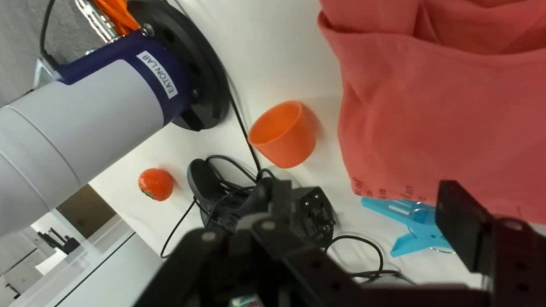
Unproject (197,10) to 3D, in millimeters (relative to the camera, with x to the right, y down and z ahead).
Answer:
(-70, -133, 353)

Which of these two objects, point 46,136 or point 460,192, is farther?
point 46,136

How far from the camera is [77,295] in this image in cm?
127.8

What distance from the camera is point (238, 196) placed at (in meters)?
0.508

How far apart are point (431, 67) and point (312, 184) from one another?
0.229m

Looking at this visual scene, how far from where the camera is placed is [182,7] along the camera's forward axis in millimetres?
363

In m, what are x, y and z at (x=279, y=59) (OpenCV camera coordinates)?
(0.006, -0.083, 0.331)

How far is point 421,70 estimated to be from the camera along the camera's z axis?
0.701 feet

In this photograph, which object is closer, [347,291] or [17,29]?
[347,291]

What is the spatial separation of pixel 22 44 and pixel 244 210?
2067 mm

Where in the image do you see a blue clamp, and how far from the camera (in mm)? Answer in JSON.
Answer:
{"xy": [419, 231], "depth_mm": 329}

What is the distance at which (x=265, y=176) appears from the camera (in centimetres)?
46.3

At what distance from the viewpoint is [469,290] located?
93 mm

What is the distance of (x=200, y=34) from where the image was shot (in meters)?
0.370

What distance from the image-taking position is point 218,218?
19.51 inches

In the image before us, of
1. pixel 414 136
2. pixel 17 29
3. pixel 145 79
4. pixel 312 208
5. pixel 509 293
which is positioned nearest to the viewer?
pixel 509 293

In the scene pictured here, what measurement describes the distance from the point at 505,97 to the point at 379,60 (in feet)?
0.239

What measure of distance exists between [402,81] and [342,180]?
17.6 centimetres
